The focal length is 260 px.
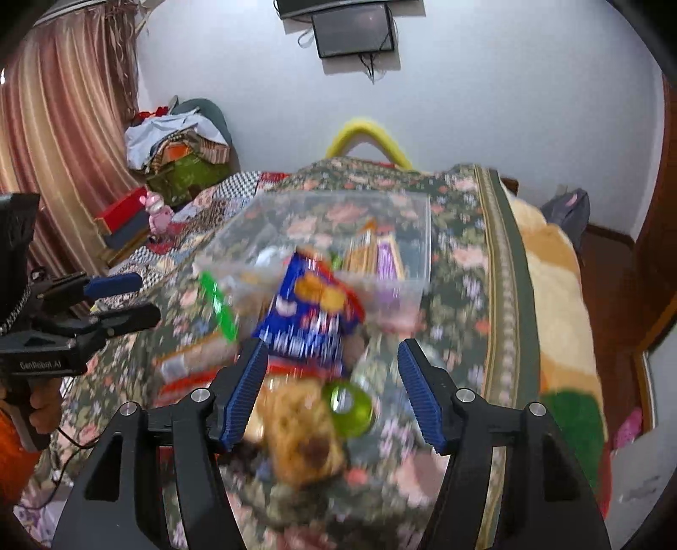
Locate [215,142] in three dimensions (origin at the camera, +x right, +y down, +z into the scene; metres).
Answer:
(-0.724, -0.864, 1.360)

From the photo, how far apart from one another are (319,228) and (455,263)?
212mm

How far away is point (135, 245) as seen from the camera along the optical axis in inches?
36.33

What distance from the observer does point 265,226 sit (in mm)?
404

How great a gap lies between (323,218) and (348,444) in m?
0.300

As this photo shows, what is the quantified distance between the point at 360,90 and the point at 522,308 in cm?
137.2

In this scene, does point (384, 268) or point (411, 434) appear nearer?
point (411, 434)

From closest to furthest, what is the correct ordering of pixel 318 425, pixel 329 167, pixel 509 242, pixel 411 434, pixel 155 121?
pixel 318 425
pixel 411 434
pixel 509 242
pixel 329 167
pixel 155 121

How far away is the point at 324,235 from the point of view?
1.306 ft

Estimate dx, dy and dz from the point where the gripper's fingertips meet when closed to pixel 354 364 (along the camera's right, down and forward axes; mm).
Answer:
(20, 40, 104)

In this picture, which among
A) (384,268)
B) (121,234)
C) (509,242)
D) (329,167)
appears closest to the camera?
(384,268)

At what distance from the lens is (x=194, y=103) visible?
1.307 m

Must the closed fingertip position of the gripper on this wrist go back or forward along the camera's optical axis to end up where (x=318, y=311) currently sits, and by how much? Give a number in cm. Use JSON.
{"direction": "forward", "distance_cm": 6.8}

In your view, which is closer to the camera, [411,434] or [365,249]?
[411,434]

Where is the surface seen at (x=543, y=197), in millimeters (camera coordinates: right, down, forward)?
(1305, -510, 1148)

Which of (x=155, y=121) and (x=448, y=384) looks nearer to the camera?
(x=448, y=384)

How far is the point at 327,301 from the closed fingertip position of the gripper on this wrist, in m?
0.073

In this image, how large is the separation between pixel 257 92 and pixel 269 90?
86mm

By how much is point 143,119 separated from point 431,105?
79.28 inches

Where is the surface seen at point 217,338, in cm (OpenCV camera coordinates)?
(-11.2, 5.7, 23.8)

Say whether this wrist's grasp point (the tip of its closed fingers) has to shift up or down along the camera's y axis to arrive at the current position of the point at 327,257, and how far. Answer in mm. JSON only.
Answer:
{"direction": "up", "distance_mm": 68}

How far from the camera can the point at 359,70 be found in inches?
40.99

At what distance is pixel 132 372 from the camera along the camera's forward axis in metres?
0.260

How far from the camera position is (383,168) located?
736 mm

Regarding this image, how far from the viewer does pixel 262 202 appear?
38.0 cm

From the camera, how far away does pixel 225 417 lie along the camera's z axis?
6.5 centimetres

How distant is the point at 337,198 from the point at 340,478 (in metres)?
0.322
